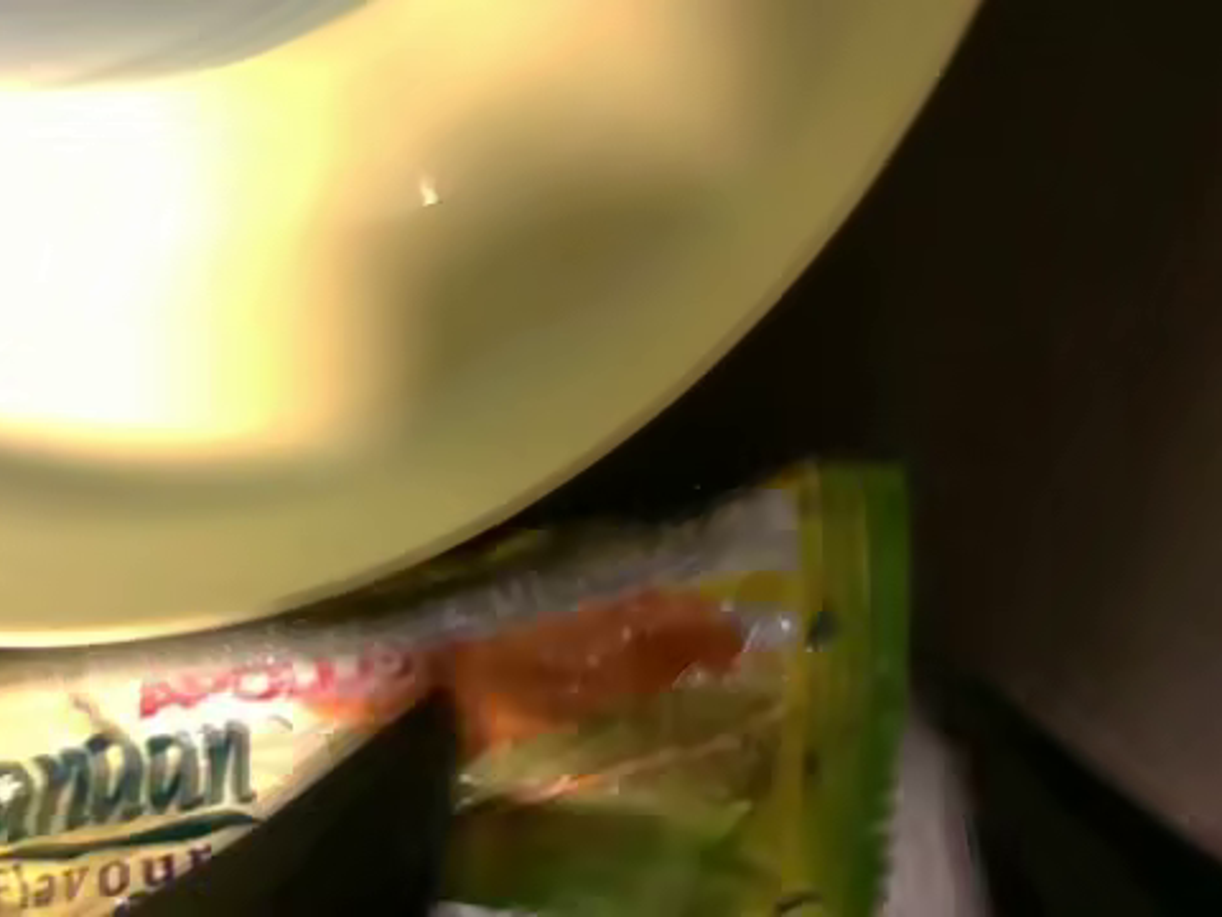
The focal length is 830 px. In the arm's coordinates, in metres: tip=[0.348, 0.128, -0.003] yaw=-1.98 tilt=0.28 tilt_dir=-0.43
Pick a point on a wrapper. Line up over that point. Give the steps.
Wrapper: at (663, 661)
Spot straight below the gripper: (691, 758)
Error right in the image ≈ -0.002 m
Error up in the image ≈ 0.018 m
Image right, in the arm's axes = (cos(yaw), sin(yaw)) = (cos(-1.98), sin(-1.98)) = (-0.398, -0.917)
Image up, in the arm's axes = (-sin(yaw), cos(yaw)) = (0.917, -0.398)
Move = error right * image right + error up * image up = -0.002 * (-0.398, -0.917) + 0.018 * (0.917, -0.398) = (0.017, -0.005) m
Goal = tip + move = (0.348, 0.128) + (0.017, -0.005) = (0.365, 0.123) m
Length of the move = sqrt(0.017^2 + (-0.005)^2) = 0.018 m
Lined up before moving (within 0.02 m)? 0.018 < 0.02, so yes
